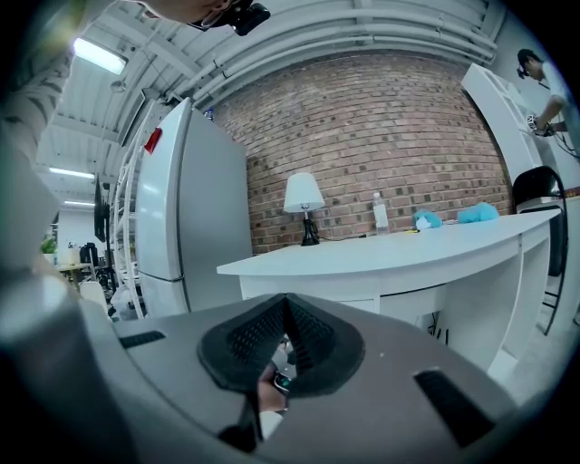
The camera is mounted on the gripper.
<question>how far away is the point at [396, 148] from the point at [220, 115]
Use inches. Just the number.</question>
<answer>65</answer>
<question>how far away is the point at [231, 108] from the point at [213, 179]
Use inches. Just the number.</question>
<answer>45</answer>
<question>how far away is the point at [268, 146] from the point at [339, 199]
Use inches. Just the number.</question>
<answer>25</answer>
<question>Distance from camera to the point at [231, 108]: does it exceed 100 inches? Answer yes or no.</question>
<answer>No</answer>
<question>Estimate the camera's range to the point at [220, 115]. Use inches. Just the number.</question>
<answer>45</answer>
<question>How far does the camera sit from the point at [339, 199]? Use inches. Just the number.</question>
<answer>29</answer>
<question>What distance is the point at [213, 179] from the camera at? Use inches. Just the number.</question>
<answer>24</answer>
